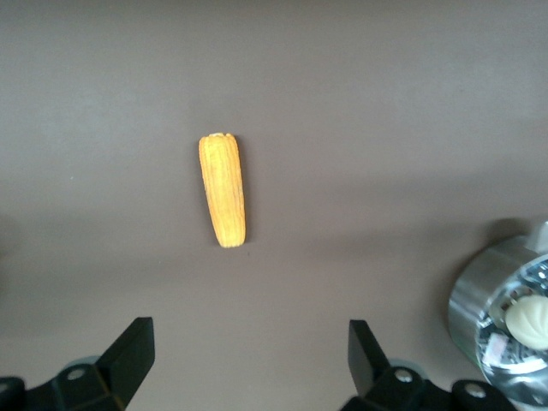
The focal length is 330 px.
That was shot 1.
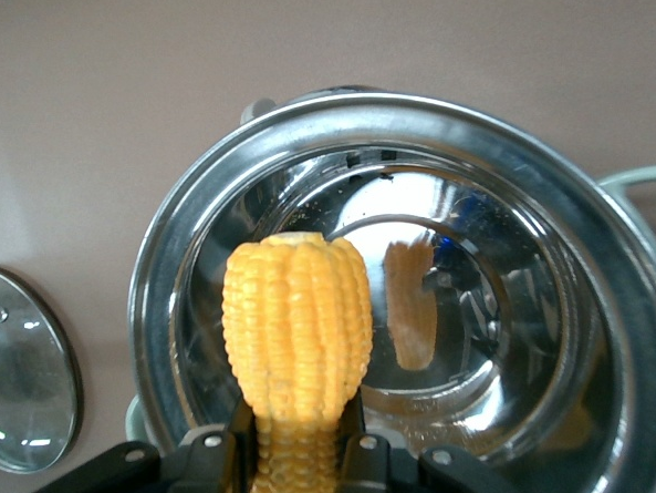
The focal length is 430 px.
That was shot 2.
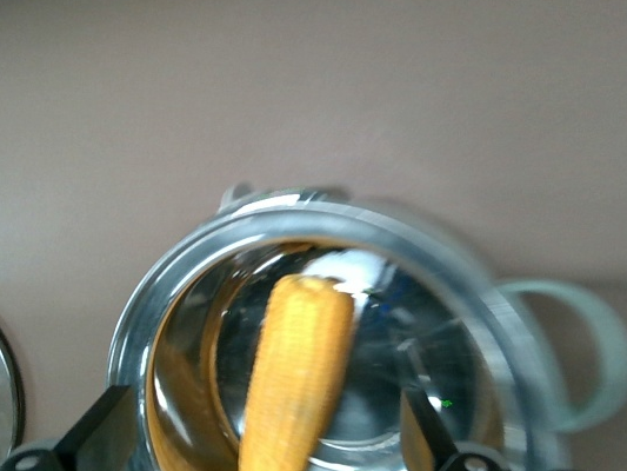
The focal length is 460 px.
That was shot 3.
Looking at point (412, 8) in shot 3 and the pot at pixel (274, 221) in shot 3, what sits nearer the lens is the pot at pixel (274, 221) in shot 3.
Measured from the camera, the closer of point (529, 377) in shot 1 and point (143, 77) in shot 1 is point (143, 77) in shot 1.
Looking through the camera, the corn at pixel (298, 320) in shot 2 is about 12.5 cm away.
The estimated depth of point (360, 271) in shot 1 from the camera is 50.9 cm.
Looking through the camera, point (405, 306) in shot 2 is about 27.4 cm away.
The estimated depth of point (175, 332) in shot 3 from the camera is 28.9 cm.
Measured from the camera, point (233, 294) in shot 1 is 51.1 cm away.
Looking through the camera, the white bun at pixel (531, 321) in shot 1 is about 48.9 cm away.
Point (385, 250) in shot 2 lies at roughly 26.8 cm from the camera.
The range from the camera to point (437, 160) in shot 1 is 47.8 cm.
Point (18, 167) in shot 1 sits 46.5 cm from the camera.
